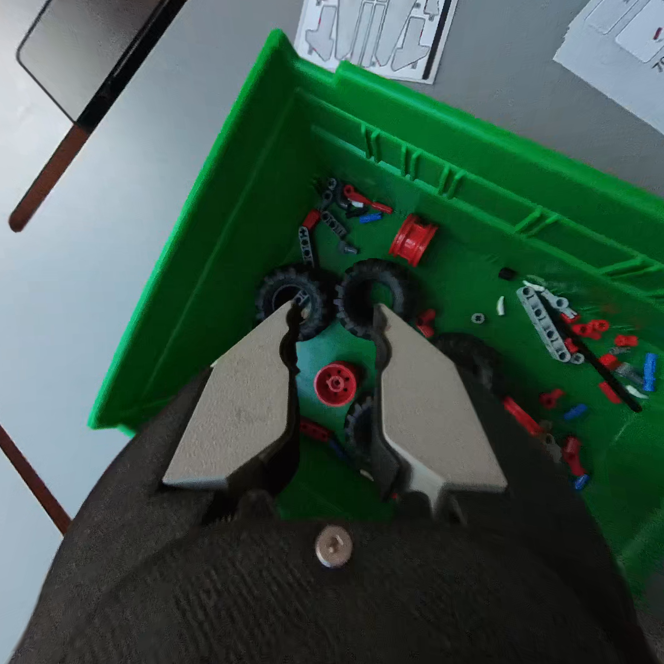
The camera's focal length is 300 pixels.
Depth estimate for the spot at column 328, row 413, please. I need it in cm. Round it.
About 24 centimetres
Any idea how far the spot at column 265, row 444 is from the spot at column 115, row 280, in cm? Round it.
About 28 centimetres
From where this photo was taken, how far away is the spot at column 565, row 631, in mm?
About 41 millimetres
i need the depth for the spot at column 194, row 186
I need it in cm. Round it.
About 14 centimetres
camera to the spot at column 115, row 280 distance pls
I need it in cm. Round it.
About 28 centimetres
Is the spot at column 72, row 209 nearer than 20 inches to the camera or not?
Yes
